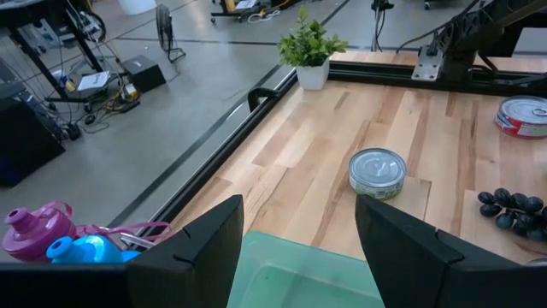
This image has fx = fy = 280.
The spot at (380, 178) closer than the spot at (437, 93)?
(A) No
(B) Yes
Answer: (B) Yes
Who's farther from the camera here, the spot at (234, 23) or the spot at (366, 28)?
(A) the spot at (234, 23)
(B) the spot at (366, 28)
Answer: (A) the spot at (234, 23)
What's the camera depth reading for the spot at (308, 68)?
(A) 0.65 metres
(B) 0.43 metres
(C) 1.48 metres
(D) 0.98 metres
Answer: (A) 0.65 metres
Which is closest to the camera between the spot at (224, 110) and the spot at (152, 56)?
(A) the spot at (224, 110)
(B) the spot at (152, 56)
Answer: (A) the spot at (224, 110)
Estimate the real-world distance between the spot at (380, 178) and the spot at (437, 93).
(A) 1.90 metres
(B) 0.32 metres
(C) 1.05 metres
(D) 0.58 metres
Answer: (B) 0.32 metres
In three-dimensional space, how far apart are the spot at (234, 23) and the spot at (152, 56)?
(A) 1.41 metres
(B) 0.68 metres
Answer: (A) 1.41 metres
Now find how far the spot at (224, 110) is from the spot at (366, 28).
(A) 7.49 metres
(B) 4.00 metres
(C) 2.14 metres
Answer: (C) 2.14 metres
